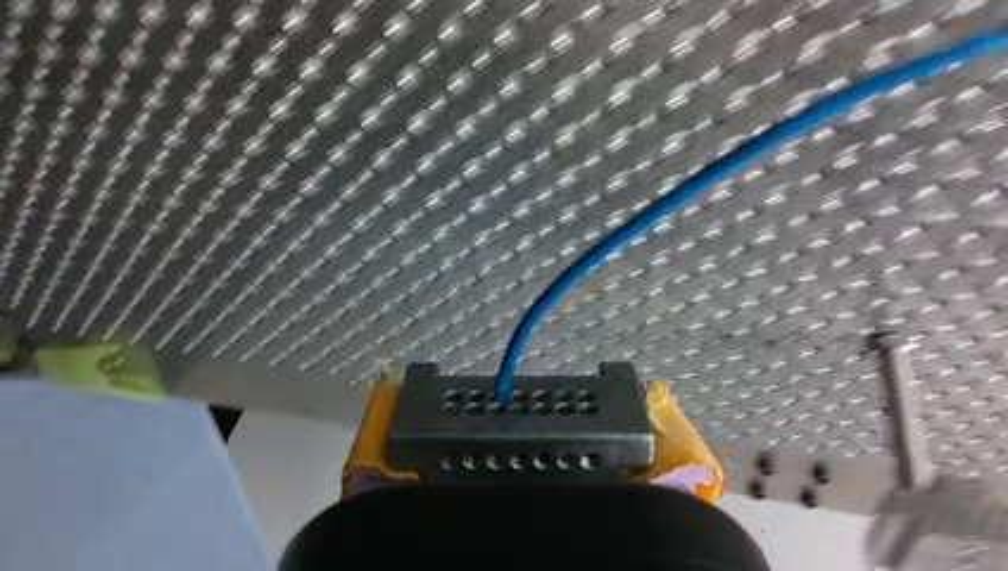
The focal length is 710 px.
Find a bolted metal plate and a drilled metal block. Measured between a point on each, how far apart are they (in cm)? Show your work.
Bolted metal plate: at (312, 177), depth ≈ 31.9 cm
Drilled metal block: at (569, 434), depth ≈ 11.0 cm
Difference in the image plane ≈ 12.3 cm
Depth difference = 31.9 - 11.0 = 20.9 cm
Straight-line distance = √(difference in the image plane² + depth difference²) = √(12.3² + 20.9²) = 24.3 cm
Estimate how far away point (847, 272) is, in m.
0.292
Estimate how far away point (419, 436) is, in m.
0.110
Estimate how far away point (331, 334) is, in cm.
41.1
